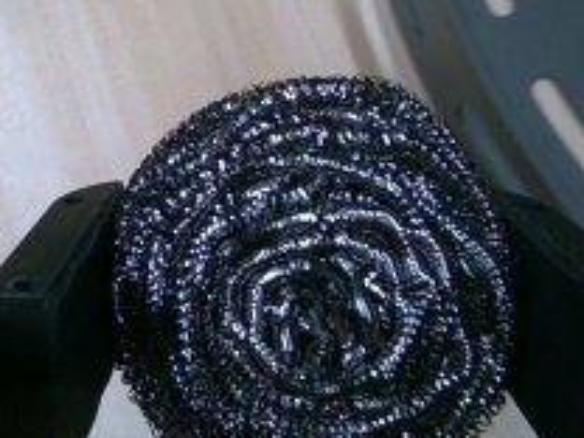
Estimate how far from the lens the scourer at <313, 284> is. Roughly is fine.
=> 74 millimetres
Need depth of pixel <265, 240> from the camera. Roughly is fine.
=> 74 millimetres
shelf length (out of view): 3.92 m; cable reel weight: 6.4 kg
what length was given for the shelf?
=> 3.92 m
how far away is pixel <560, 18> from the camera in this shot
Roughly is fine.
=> 181 millimetres
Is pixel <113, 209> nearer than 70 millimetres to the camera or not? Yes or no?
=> no
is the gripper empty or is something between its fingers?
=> there's a metal scourer between its fingers.
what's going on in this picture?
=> a shiny metal scourer sits between two black gripper fingers, above a pale wood-look surface with a dark slotted item at the upper right.
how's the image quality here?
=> a bit blurry and low-res
